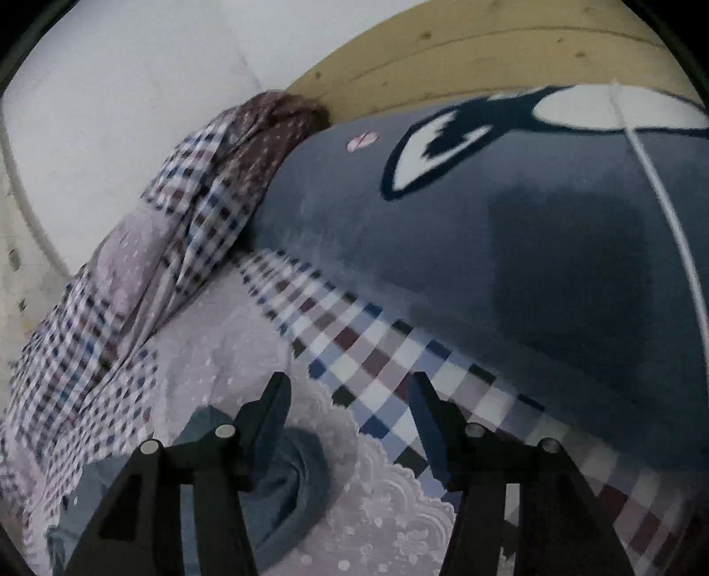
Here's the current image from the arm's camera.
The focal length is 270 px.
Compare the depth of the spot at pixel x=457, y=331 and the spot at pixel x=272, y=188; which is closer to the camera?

the spot at pixel x=457, y=331

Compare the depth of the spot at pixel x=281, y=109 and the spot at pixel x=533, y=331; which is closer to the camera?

the spot at pixel x=533, y=331

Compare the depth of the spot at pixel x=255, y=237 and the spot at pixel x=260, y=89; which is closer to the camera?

the spot at pixel x=255, y=237

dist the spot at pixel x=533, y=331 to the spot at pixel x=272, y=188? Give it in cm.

~57.0 centimetres

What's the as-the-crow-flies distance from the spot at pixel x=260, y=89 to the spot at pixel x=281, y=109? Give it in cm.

~55.9 centimetres

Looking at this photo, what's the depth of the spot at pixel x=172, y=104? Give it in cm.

~64.4 centimetres

